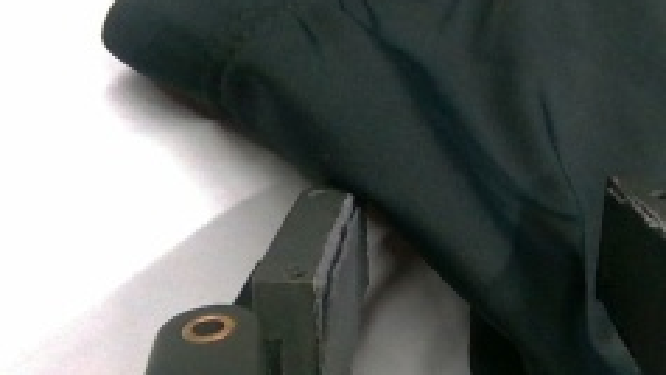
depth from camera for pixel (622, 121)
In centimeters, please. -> 15.5 cm
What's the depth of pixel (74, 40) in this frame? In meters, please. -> 0.153 m
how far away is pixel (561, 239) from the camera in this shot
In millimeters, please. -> 112 mm
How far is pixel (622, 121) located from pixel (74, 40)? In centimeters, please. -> 13.9 cm
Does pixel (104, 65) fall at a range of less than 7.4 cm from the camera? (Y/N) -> N
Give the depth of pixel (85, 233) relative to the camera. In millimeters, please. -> 137 mm
